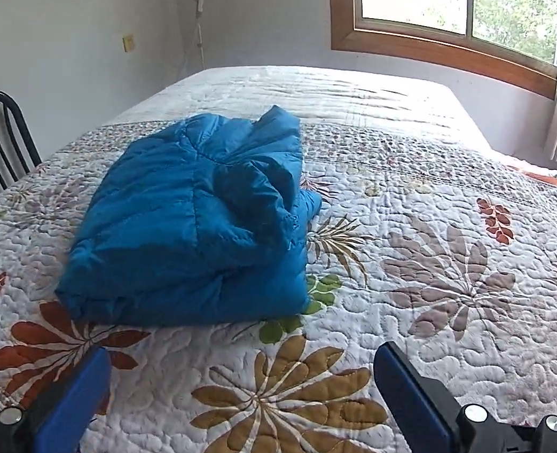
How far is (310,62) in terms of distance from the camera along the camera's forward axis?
1.792 metres

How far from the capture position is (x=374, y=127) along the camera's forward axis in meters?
0.648

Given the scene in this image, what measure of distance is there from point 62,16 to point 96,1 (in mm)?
239

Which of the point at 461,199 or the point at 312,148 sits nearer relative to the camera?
the point at 461,199

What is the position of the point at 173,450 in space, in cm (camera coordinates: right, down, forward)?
(-7.1, 15.7, 18.3)

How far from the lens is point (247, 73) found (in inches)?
44.34

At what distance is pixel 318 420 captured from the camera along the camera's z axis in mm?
205

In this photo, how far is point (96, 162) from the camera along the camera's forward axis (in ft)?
1.870

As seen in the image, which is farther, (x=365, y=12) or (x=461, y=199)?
(x=365, y=12)

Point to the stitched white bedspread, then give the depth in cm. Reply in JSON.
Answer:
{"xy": [455, 341], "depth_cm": 24.9}

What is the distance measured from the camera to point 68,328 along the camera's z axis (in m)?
0.267

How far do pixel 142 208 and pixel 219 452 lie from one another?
0.211m

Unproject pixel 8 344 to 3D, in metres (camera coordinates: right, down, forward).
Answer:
(-0.283, 0.121, 0.243)

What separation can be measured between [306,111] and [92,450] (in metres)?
0.727

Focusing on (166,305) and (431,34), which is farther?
(431,34)

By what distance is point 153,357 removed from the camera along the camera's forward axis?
0.247 meters

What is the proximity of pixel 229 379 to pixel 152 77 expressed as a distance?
6.272ft

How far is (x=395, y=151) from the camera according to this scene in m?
0.530
